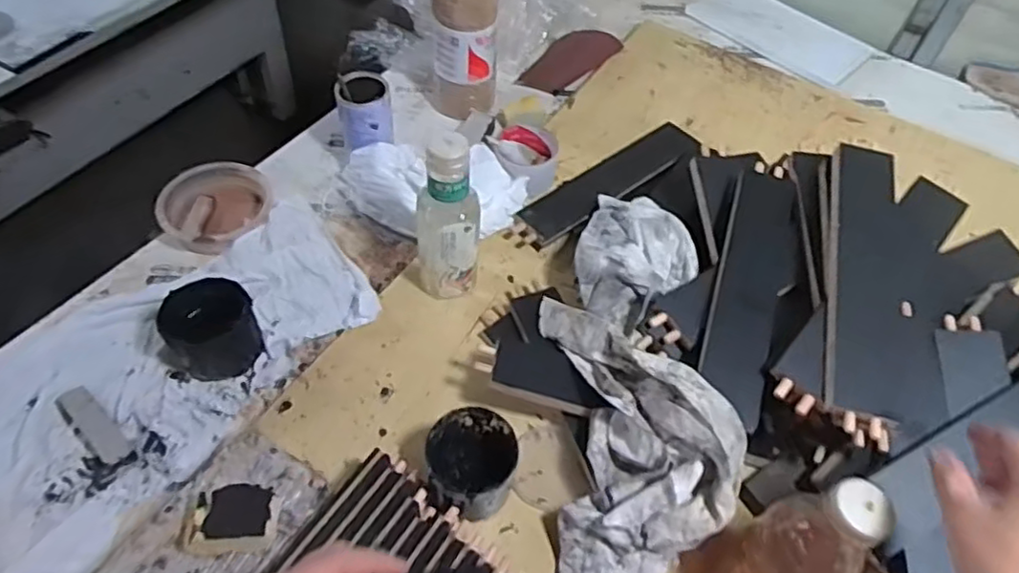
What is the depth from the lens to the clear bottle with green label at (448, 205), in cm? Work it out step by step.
Edge pixels: (448, 131), (448, 298)
True size parallel to the image plane ≈ 16.9 cm
Apparent size = 298 − 131 = 167 px
Focal length ≈ 670 px
Depth = focal length × true size / apparent size = 670 × 16.9 / 167 = 67.8 cm
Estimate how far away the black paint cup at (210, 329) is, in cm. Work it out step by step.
Edge pixels: (156, 329), (261, 329)
True size parallel to the image plane ≈ 10.5 cm
Apparent size = 261 − 156 = 105 px
Depth = focal length × true size / apparent size = 670 × 10.5 / 105 = 67.0 cm
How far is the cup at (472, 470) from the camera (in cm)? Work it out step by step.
Edge pixels: (471, 406), (471, 521)
True size parallel to the image plane ≈ 10.3 cm
Apparent size = 521 − 406 = 115 px
Depth = focal length × true size / apparent size = 670 × 10.3 / 115 = 60.0 cm
